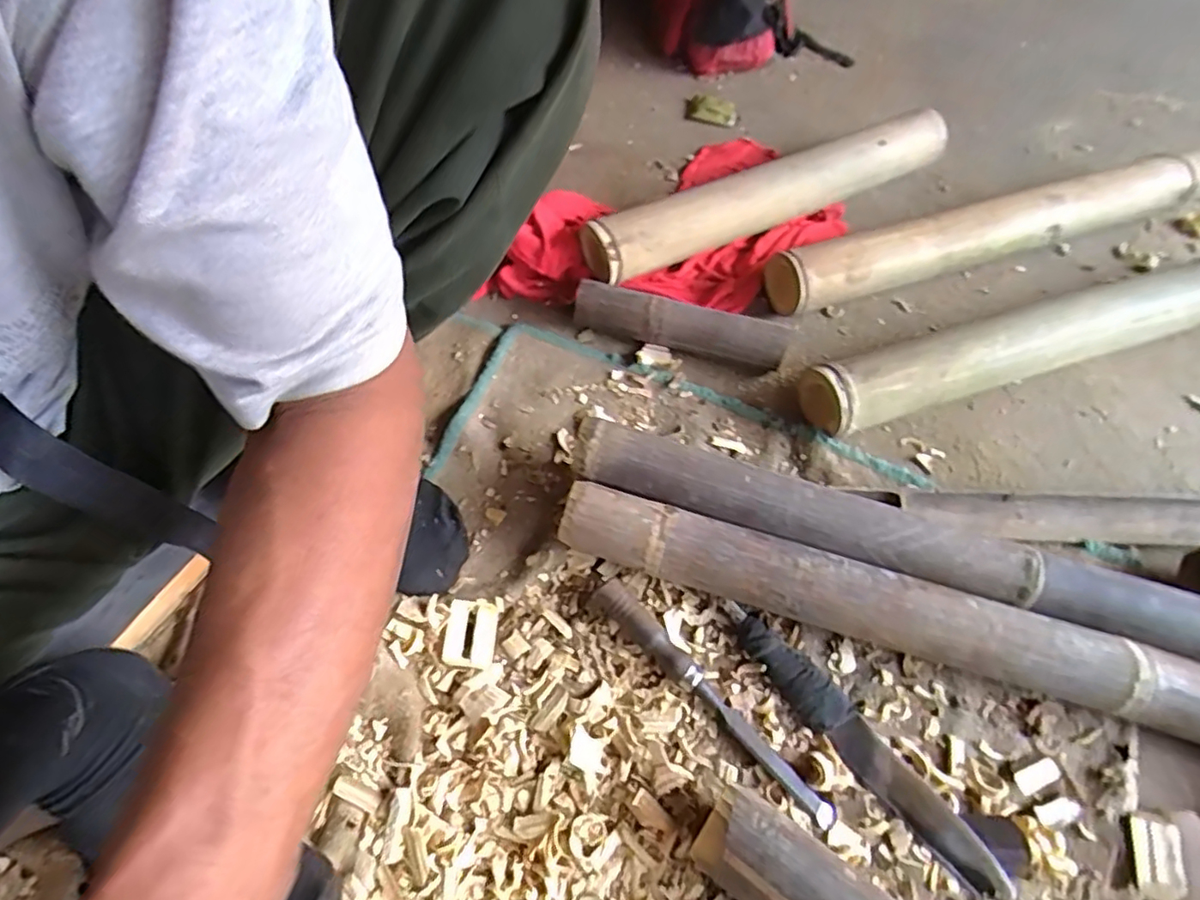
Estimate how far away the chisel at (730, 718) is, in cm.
49.6
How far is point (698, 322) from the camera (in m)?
0.650
